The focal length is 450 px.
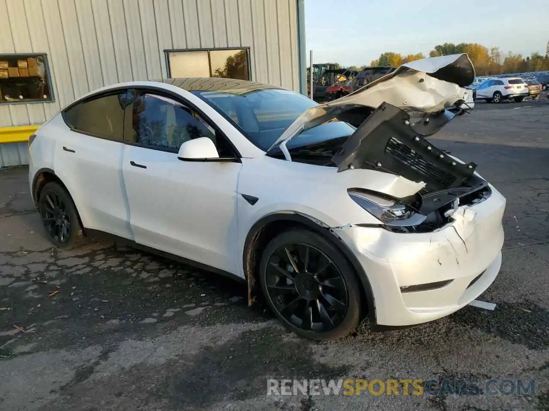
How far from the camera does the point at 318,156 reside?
3.01 m

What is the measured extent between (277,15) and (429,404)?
32.2 ft

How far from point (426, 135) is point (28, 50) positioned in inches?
353

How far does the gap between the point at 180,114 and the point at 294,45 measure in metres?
7.96

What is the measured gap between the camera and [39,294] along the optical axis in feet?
12.3

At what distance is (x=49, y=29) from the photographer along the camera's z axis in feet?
30.3

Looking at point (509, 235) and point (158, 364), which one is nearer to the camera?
point (158, 364)

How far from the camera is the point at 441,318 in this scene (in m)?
3.08

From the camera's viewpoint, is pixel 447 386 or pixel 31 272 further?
pixel 31 272

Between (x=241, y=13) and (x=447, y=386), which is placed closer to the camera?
(x=447, y=386)

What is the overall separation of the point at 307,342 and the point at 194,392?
79cm

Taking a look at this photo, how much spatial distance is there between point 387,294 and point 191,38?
900 cm

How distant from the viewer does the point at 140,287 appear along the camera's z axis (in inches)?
149

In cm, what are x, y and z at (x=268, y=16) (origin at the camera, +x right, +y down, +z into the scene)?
(-13, -439, 1039)

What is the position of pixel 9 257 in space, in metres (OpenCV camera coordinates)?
(-2.73, 0.54, 4.61)

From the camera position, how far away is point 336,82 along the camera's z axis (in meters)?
24.2

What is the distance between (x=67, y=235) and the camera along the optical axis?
454cm

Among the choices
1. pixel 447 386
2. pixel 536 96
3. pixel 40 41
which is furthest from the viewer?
pixel 536 96

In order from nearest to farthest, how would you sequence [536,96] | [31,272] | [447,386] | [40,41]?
[447,386] < [31,272] < [40,41] < [536,96]

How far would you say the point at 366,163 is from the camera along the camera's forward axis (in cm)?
275

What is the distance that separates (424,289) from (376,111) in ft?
3.53

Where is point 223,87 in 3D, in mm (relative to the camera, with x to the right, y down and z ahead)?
(-441, -1012, 3861)

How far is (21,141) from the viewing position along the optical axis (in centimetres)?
936
